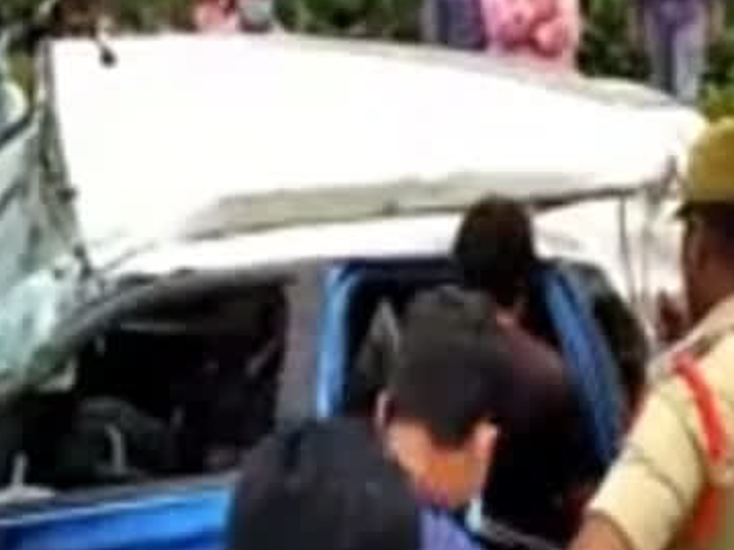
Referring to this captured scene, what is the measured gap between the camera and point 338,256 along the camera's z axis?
805 centimetres

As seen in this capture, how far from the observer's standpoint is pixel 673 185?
851cm

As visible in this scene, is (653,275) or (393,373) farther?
(653,275)

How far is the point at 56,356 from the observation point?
7895 mm

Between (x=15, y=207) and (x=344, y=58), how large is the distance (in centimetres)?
97

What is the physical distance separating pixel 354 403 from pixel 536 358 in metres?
0.48

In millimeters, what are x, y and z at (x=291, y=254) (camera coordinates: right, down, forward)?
(-147, -40, 8078)

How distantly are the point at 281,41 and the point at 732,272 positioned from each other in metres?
3.73

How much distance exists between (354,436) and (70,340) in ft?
11.7

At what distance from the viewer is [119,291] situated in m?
7.93

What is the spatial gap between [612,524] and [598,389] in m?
1.97

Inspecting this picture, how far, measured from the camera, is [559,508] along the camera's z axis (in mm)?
7600

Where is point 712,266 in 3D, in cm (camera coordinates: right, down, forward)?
(51, -1, 619)

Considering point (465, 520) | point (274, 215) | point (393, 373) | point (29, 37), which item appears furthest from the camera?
point (29, 37)

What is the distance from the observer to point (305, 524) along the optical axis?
4072mm

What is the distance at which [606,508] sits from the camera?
5951mm

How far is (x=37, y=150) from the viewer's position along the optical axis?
29.1 ft

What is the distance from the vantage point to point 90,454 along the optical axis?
8025 millimetres

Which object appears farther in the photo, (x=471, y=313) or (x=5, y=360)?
(x=5, y=360)

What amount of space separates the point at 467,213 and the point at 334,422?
343 centimetres

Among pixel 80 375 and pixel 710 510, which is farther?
pixel 80 375

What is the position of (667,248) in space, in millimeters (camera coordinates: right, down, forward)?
(612, -54, 8469)

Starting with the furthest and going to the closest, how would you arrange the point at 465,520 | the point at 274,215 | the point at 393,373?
the point at 274,215 > the point at 465,520 > the point at 393,373
